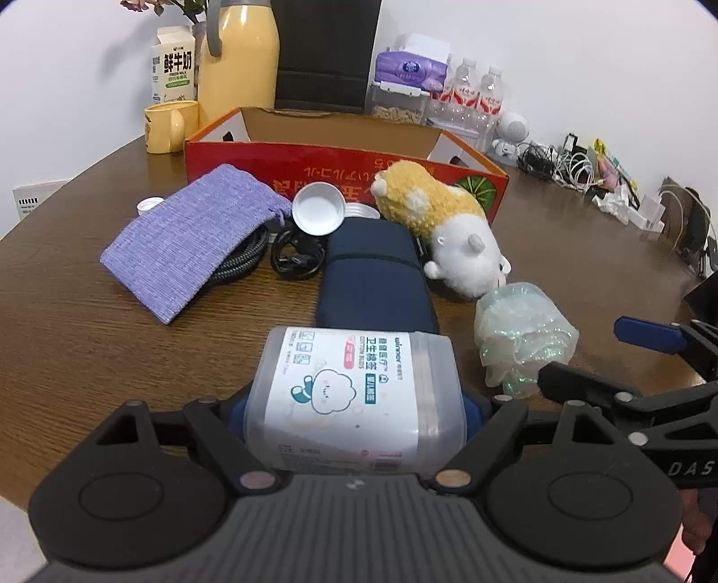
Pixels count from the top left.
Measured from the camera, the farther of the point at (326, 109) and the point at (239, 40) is the point at (326, 109).
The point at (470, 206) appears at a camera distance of 264 mm.
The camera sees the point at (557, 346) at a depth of 151 mm.
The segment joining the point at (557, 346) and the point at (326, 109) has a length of 615 mm.
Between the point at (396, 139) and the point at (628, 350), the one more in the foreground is the point at (628, 350).
